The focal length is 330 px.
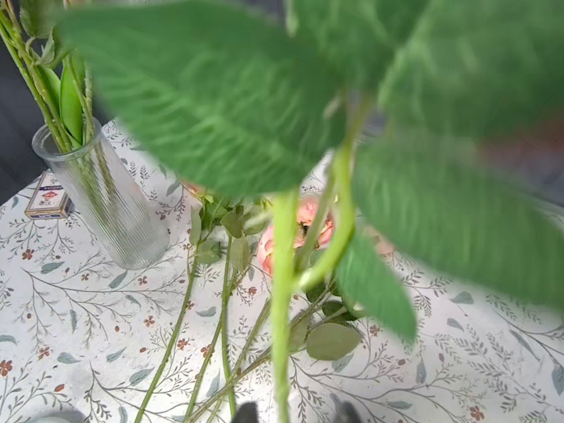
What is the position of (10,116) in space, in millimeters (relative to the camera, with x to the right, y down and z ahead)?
(-473, -153, 610)

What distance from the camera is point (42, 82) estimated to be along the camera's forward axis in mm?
334

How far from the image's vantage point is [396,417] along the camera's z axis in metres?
0.354

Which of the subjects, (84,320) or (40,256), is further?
(40,256)

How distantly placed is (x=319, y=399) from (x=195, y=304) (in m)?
0.202

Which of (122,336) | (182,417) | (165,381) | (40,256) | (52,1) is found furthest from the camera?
(40,256)

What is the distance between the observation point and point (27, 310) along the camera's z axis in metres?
0.464

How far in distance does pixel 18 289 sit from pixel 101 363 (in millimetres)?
184

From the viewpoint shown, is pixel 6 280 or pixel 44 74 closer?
pixel 44 74

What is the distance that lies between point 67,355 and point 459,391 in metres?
0.488

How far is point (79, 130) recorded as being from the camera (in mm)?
377

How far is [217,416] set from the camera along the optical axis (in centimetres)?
36.9

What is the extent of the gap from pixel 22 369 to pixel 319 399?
37.3cm

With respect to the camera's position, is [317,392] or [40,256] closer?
[317,392]

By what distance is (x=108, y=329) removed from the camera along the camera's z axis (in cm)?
44.0

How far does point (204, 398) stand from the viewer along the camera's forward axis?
1.253ft

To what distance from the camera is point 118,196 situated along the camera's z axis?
0.420 metres

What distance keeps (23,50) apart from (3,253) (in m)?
0.380

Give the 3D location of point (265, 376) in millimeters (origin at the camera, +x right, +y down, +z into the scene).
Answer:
(-20, 190, 393)

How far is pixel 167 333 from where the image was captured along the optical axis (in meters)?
0.431

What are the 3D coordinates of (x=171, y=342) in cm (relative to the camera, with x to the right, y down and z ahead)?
(-14.1, 15.9, 42.1)

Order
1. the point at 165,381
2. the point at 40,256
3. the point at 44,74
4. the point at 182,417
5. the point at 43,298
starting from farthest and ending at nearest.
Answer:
the point at 40,256
the point at 43,298
the point at 165,381
the point at 182,417
the point at 44,74

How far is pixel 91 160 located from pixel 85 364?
24.0 centimetres
